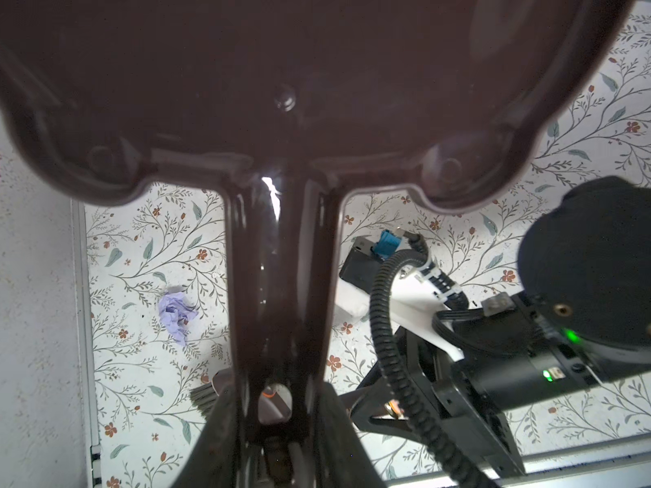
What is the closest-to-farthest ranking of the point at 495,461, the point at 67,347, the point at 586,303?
the point at 586,303 < the point at 495,461 < the point at 67,347

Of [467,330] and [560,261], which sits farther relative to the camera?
[467,330]

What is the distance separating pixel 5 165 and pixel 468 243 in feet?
2.275

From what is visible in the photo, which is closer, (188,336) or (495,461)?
(495,461)

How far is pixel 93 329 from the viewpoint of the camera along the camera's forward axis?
36.7 centimetres

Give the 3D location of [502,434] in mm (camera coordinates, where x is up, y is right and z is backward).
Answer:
(-107, 103, -186)

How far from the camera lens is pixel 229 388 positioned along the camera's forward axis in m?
0.077

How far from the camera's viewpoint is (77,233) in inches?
15.68

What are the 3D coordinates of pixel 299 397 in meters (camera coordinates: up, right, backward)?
(-0.043, -0.008, -0.082)

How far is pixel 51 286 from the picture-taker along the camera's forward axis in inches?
15.05

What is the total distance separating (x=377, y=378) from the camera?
0.249 m

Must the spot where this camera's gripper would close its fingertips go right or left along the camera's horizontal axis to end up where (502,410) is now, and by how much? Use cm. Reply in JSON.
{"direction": "right", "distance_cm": 12.7}

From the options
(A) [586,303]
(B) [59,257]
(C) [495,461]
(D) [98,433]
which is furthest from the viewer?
(B) [59,257]

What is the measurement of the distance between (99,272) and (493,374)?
504 millimetres

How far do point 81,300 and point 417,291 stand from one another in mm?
490

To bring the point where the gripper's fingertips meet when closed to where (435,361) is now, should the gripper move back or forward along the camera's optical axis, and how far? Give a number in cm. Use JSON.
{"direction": "forward", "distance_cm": 10.5}

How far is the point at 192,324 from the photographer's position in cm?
37.4

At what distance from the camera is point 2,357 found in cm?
29.2

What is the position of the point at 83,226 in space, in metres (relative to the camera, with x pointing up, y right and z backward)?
(0.028, -0.410, -0.399)

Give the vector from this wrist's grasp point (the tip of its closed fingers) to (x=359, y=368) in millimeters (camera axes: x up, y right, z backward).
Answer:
(-102, 58, -280)

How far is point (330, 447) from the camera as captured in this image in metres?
0.064

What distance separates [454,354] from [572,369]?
0.054 m

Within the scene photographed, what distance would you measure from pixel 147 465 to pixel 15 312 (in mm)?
277

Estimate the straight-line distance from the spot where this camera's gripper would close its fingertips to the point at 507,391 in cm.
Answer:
16.2

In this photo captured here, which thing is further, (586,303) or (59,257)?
(59,257)

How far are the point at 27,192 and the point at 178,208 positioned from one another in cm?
25.6

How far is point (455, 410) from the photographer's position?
176 mm
